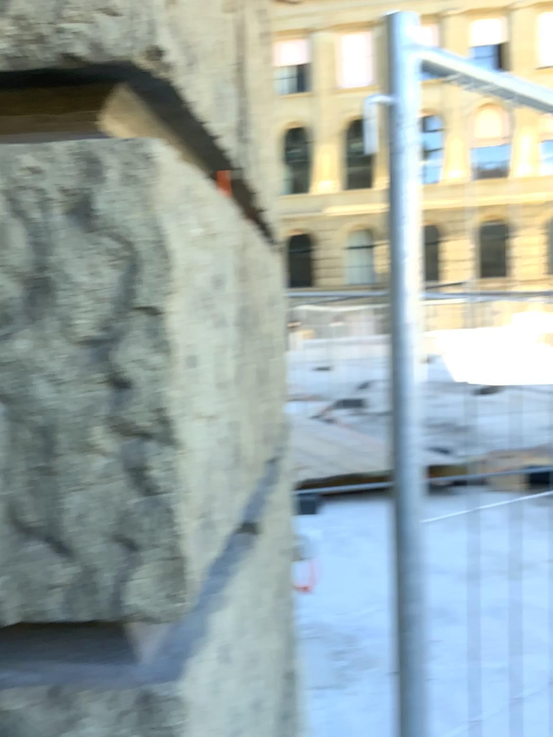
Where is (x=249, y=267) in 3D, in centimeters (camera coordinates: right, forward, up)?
(-5, 134, 18)

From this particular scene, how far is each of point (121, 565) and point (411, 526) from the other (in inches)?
16.6

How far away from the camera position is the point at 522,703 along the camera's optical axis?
335 centimetres

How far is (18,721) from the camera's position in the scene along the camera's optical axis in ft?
2.38

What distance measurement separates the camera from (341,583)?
15.9 ft

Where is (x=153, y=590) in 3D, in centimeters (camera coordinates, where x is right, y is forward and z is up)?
(-11, 71, -20)

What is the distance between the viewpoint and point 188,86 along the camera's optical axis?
857 millimetres

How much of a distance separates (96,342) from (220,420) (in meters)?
0.28

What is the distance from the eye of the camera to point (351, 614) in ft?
14.3

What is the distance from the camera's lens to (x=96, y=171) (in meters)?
0.68

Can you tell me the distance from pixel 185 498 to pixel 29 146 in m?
0.36

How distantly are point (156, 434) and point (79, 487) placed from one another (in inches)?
3.5

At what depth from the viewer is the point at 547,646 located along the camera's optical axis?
388 cm

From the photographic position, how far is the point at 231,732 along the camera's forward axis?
0.95 m

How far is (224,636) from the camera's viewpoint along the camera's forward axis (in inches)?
36.5

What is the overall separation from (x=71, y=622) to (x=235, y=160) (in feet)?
2.48

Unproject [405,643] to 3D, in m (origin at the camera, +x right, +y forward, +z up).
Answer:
(0.17, 1.03, -0.37)

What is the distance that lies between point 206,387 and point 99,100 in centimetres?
32
